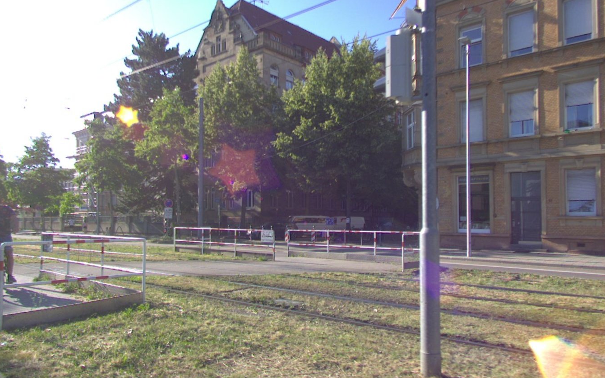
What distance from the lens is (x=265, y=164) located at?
37.3 metres

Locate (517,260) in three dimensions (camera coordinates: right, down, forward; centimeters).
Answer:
(806, 262, 1736)

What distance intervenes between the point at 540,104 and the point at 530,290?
14907 millimetres

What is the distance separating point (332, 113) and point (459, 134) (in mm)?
6886

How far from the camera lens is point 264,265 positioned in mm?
13350

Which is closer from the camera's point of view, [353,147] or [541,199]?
[541,199]

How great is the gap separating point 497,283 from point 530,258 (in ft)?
29.6

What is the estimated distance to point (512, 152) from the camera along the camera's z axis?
2158cm

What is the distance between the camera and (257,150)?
31473mm

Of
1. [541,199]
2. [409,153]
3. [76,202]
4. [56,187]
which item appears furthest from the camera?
[76,202]

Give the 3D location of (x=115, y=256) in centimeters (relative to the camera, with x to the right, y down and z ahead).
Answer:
(-686, 241, 1603)

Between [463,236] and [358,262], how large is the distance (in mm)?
10617

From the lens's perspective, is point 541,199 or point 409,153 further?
point 409,153

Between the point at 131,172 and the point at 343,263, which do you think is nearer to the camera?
the point at 343,263

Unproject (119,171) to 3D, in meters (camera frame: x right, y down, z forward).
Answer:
(-15.81, -1.51, 38.09)

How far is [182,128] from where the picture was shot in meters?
31.7

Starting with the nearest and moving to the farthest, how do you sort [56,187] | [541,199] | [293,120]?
[541,199], [293,120], [56,187]

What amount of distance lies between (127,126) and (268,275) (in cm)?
3762

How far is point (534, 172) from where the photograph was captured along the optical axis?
2117 cm

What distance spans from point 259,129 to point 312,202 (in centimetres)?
2110

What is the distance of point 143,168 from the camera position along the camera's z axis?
151 feet

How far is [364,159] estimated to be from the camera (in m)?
26.6

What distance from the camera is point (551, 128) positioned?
812 inches
